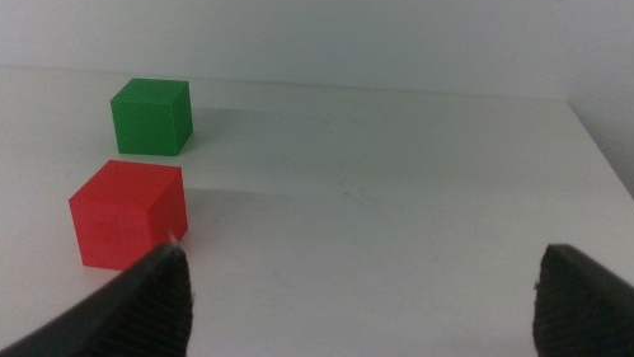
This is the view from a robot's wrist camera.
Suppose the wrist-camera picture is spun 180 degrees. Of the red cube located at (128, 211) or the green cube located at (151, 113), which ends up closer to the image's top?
the red cube

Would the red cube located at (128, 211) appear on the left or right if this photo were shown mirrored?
right

